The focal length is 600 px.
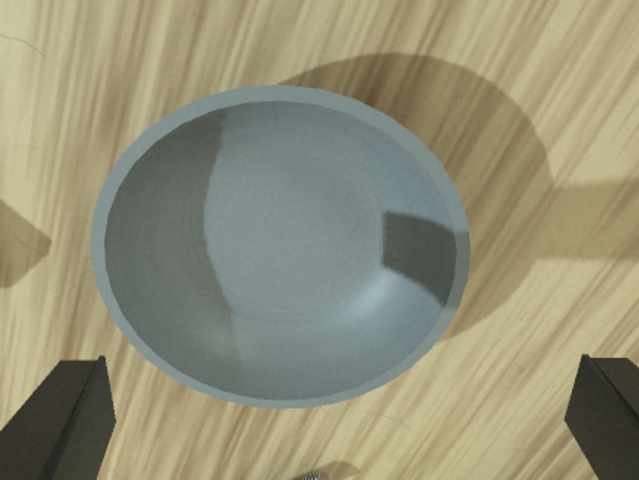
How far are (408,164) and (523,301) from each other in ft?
0.199

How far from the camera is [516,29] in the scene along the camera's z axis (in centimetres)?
12.9

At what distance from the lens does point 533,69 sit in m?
0.133

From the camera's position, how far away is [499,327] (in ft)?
0.551

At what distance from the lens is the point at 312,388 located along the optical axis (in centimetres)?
15.2

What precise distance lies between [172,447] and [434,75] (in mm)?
139

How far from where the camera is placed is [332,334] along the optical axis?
15.7cm

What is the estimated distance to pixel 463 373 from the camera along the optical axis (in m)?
0.176

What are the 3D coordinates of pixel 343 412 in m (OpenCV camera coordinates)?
(0.007, 0.053, 0.183)

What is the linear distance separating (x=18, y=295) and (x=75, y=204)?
3.5 centimetres

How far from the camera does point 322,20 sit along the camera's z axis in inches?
4.98

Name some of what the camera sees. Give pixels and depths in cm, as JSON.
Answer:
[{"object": "bowl", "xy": [280, 246], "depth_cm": 14.9}]

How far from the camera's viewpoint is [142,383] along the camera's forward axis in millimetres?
177

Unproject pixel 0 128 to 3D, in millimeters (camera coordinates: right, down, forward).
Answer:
(-75, -26, 137)
